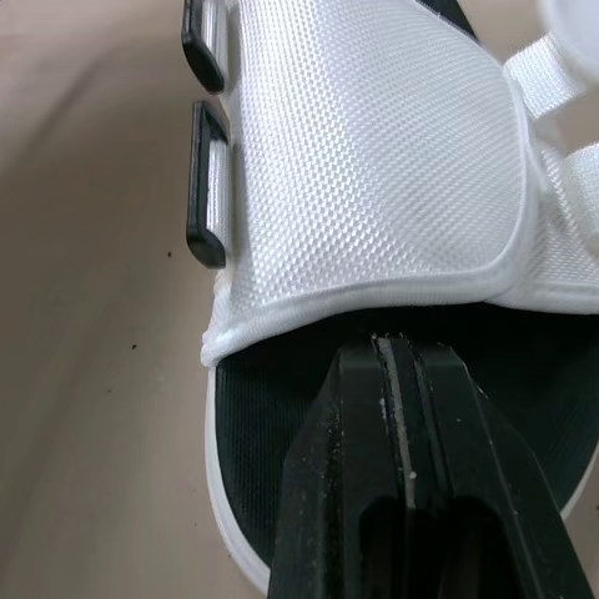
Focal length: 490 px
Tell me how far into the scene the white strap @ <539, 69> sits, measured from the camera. About 13.1cm.
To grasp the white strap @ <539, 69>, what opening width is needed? About 1.2cm.
